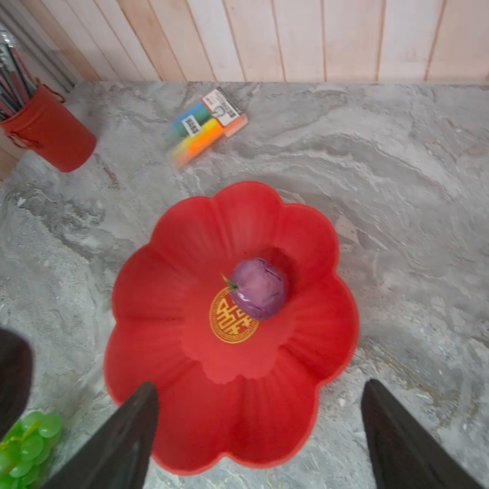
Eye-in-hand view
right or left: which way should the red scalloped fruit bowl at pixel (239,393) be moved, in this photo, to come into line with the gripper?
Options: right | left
right

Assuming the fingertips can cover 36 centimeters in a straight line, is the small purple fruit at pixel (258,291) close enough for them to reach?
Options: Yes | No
Yes

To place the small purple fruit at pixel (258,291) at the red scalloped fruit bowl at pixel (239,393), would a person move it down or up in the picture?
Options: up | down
down

